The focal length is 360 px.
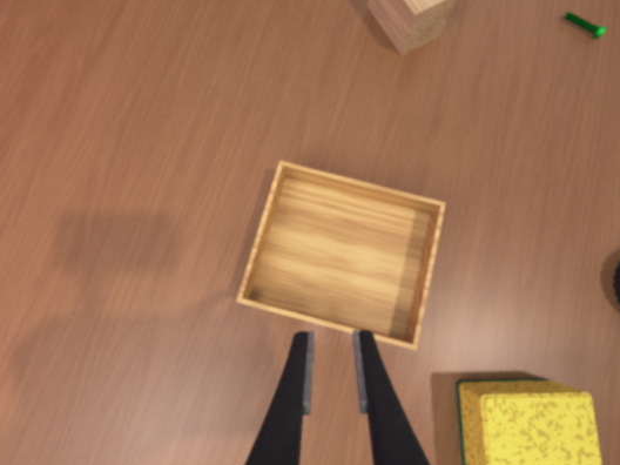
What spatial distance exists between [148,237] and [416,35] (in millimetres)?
250

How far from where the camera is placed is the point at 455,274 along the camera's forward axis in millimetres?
251

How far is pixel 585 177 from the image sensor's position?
0.857 ft

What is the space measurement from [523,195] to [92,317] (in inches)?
12.56

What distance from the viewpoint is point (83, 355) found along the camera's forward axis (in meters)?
0.249

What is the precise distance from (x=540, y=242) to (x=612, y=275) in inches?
2.15

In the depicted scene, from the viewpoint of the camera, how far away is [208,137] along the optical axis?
0.276 meters

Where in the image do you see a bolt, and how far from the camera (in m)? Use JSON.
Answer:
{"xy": [585, 25], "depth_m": 0.279}

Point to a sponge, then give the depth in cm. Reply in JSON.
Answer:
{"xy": [528, 444], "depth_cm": 19.3}

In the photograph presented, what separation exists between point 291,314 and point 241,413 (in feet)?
0.253

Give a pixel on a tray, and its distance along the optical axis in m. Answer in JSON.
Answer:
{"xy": [344, 254], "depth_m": 0.253}

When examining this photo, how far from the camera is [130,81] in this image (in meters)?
0.287

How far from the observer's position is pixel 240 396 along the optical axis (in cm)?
24.1

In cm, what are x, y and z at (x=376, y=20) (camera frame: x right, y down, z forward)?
(5.6, -17.6, 29.1)

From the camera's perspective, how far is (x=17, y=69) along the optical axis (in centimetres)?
29.1

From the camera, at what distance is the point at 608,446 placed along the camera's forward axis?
0.746 feet

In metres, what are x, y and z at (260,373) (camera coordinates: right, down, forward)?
(-0.033, 0.094, 0.243)
